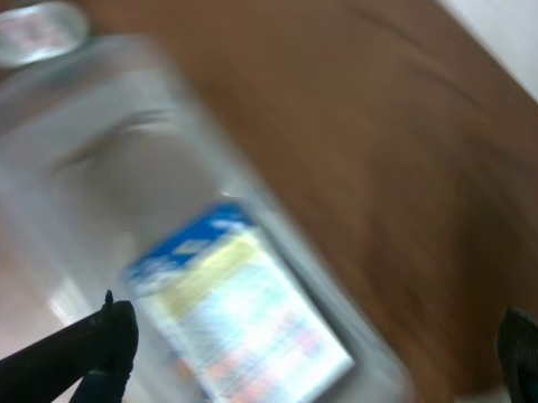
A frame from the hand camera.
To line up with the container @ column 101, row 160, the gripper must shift left.
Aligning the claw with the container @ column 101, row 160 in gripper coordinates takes 19.5 cm left and 3.2 cm down.
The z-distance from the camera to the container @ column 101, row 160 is 32.6 cm.
